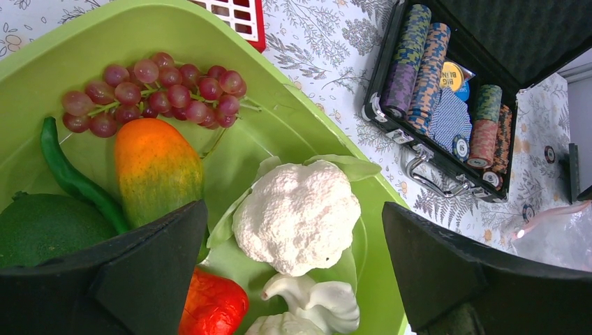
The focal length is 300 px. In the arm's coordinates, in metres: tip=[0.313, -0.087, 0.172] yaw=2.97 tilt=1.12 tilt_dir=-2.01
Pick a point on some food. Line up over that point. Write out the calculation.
Food: at (216, 303)
Going straight down, the gripper lands at: (227, 214)
Error right in the image ≈ -0.006 m
Error up in the image ≈ -0.068 m
Image right, in the arm's axes = (cos(yaw), sin(yaw)) = (cos(2.97), sin(2.97)) = (-0.985, 0.171)
Image up, in the arm's axes = (-sin(yaw), cos(yaw)) = (-0.171, -0.985)
Move = error right × image right + error up × image up = -0.006 × (-0.985, 0.171) + (-0.068) × (-0.171, -0.985) = (0.018, 0.066) m
Target = tip + move = (0.313, -0.087) + (0.018, 0.066) = (0.331, -0.021) m
Distance to move = √(0.018² + 0.066²) = 0.068 m
Lined up to begin with (within 0.02 m)? 0.068 ≥ 0.02, so no
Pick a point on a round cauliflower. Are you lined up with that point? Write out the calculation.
Round cauliflower: at (297, 216)
Going straight down, the gripper lands at: (227, 214)
Error right in the image ≈ 0.046 m
Error up in the image ≈ -0.001 m
Image right, in the arm's axes = (cos(yaw), sin(yaw)) = (cos(2.97), sin(2.97)) = (-0.985, 0.171)
Image up, in the arm's axes = (-sin(yaw), cos(yaw)) = (-0.171, -0.985)
Move = error right × image right + error up × image up = 0.046 × (-0.985, 0.171) + (-0.001) × (-0.171, -0.985) = (-0.045, 0.009) m
Target = tip + move = (0.313, -0.087) + (-0.045, 0.009) = (0.268, -0.078) m
Distance to move = √((-0.045)² + 0.009²) = 0.046 m
Lined up (within 0.02 m)? 0.046 ≥ 0.02, so no
